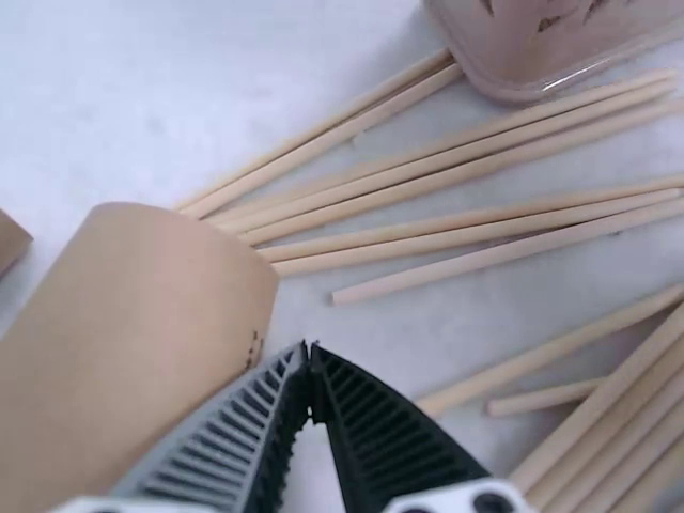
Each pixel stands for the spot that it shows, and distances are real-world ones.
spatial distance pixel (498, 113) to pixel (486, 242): 2.2 inches
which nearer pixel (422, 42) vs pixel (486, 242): pixel (486, 242)
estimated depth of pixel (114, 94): 8.3 inches
